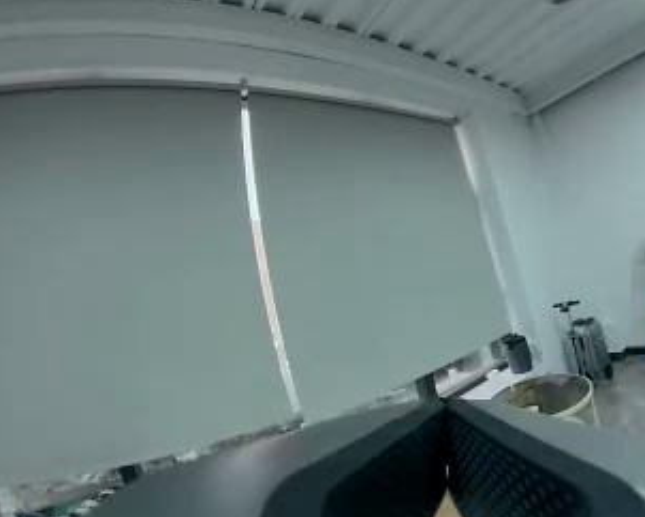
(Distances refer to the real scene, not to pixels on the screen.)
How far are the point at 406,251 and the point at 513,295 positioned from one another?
3.310 ft

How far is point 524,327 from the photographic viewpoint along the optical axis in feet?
7.029

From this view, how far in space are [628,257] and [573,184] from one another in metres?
0.913

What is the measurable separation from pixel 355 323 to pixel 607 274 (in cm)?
245.3

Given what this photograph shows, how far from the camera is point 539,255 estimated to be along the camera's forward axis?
2262mm

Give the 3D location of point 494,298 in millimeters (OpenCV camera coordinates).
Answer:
(1290, 323, 2221)

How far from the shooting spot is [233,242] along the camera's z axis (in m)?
1.682

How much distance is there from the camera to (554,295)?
2230mm

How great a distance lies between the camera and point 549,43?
6.157ft

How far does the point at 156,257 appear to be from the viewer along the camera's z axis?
5.063 ft

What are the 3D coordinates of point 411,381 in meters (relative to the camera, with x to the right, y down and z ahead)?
(0.491, 0.746, 1.829)

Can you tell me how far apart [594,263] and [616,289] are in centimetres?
33.1

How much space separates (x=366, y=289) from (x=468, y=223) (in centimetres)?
106.2

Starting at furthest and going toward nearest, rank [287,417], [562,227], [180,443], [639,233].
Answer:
[562,227] > [639,233] > [287,417] > [180,443]

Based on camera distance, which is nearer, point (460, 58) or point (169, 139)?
point (169, 139)

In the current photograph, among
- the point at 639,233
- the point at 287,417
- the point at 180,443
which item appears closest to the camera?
the point at 180,443

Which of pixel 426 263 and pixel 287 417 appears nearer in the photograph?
pixel 287 417

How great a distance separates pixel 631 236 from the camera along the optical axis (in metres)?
1.962

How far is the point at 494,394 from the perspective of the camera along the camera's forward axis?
184.4 centimetres

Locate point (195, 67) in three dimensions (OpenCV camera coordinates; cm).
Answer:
(-73.1, -97.6, 163.5)

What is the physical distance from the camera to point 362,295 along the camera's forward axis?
73.09 inches

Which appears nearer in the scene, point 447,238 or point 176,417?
point 176,417

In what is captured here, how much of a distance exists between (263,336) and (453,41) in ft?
7.632
